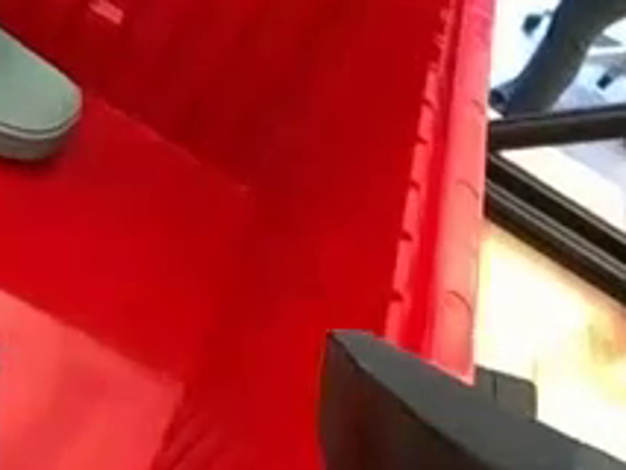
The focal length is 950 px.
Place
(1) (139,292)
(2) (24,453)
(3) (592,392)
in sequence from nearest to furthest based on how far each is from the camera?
(2) (24,453) < (1) (139,292) < (3) (592,392)

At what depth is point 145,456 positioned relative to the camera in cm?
45.1

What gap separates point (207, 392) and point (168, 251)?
0.441ft

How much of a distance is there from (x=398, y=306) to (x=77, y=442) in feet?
0.670

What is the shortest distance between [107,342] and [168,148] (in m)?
0.178

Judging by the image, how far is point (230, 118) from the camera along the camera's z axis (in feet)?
2.009

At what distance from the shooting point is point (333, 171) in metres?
0.482

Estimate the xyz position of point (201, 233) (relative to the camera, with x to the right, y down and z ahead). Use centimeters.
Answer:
(-6.9, -0.1, 58.4)

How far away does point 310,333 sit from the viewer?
0.352 meters

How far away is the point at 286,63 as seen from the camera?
58.7cm

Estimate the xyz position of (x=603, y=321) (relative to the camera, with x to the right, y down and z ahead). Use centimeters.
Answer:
(21.2, 6.5, 79.9)

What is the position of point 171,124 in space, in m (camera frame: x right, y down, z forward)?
(-0.093, -0.072, 0.619)

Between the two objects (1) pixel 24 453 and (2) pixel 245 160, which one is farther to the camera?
(2) pixel 245 160

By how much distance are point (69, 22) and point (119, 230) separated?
5.75 inches

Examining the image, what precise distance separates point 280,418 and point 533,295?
476 millimetres

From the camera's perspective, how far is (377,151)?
0.426 metres

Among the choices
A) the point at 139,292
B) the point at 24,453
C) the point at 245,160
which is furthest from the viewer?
the point at 245,160

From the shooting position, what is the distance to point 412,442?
8.7 cm

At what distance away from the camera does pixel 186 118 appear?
615 mm

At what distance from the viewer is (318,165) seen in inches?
20.62

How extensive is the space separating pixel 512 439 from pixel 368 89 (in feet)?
1.461

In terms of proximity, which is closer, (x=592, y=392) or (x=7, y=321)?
(x=7, y=321)
